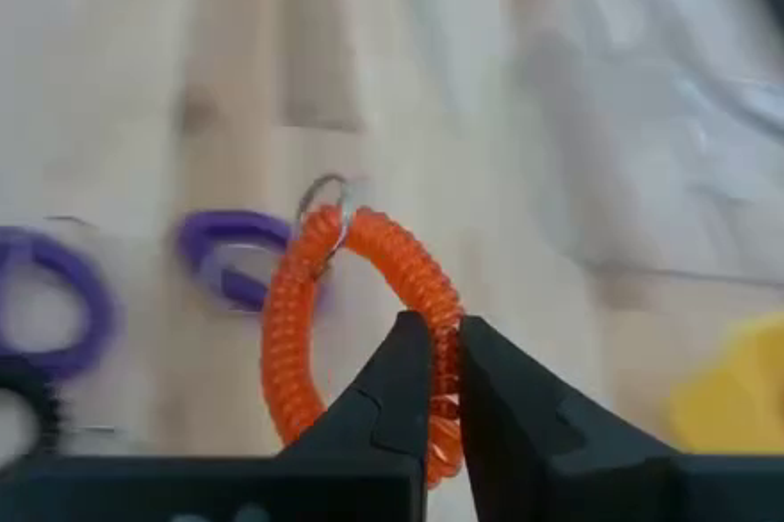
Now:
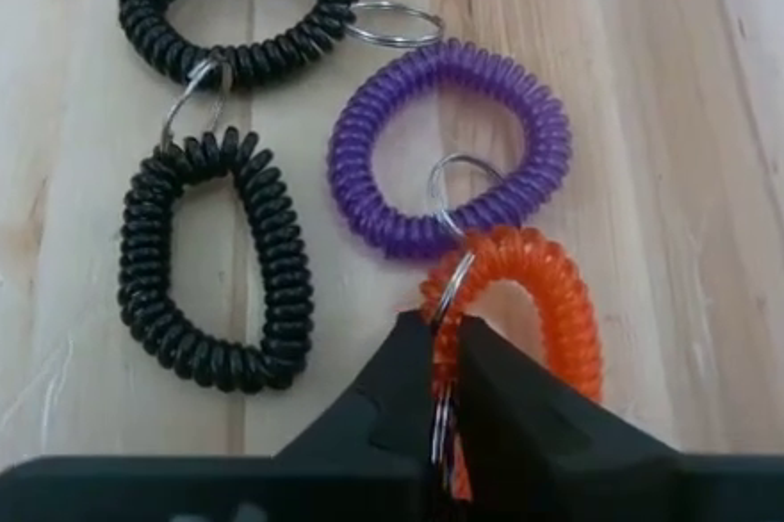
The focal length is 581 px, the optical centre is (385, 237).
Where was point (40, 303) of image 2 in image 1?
out of view
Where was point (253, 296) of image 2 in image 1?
out of view
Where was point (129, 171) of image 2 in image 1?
out of view
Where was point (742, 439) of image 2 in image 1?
out of view
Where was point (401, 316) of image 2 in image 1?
on the gripper
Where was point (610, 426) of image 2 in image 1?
on the gripper
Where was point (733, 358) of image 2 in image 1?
out of view
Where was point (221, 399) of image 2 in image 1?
out of view
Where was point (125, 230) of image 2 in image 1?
out of view
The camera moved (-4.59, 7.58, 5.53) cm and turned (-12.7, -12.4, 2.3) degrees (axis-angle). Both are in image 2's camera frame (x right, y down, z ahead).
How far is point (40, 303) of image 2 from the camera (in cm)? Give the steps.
Same point in image 1: out of view, so can't triangulate
Depth ≈ 11.9 cm
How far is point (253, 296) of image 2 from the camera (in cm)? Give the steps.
Same point in image 1: out of view, so can't triangulate
Depth ≈ 12.1 cm
